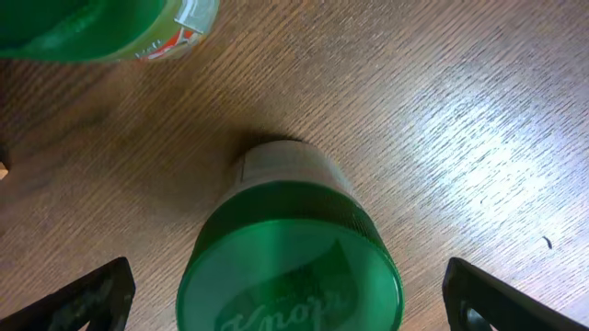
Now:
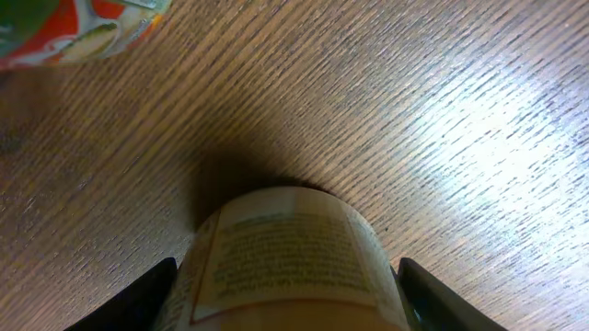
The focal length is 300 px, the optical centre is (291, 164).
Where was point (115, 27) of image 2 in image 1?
[186, 42]
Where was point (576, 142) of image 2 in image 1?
[456, 115]
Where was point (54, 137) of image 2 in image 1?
[129, 110]
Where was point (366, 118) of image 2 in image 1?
[323, 98]
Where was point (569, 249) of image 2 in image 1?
[465, 191]
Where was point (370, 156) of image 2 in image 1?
[327, 124]
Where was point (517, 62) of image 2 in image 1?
[412, 64]
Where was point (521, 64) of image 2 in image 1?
[415, 66]
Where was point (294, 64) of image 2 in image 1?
[279, 65]
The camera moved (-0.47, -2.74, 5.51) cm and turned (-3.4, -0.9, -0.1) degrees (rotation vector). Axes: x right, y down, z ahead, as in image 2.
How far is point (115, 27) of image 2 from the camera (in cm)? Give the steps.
Same point in image 1: (186, 42)
Lens distortion: small
Corrected for the turn = (186, 42) rotated by (3.4, 0.9, 0.1) degrees = (189, 21)
Shift in x = 189 - 115 = 74 px
Pixels from centre = 189 - 291 = -102 px
Depth = (focal length · move right - pixels from centre · move ahead) / shift = (300 · (-0.47) - (-102) · 5.51) / 74 = (-141 - (-562.02)) / 74 = 421.02 / 74 = 5.7 cm
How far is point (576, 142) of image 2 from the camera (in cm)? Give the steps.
Same point in image 1: (456, 115)
Lens distortion: small
Corrected for the turn = (456, 115) rotated by (3.4, 0.9, 0.1) degrees = (464, 96)
Shift in x = 464 - 576 = -112 px
Pixels from centre = 464 - 291 = 173 px
Depth = (focal length · move right - pixels from centre · move ahead) / shift = (300 · (-0.47) - 173 · 5.51) / (-112) = (-141 - 953.23) / (-112) = -1094.23 / (-112) = 9.8 cm
